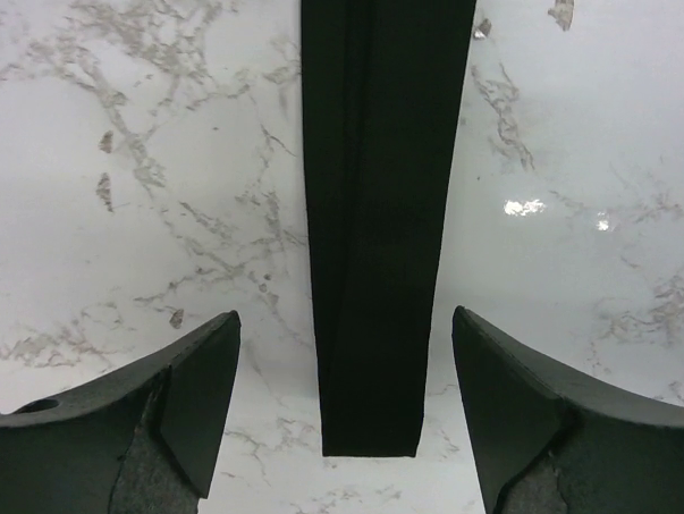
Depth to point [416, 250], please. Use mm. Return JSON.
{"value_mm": 170}
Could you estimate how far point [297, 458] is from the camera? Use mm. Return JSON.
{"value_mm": 214}
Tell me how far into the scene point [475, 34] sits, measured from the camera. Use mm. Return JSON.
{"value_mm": 147}
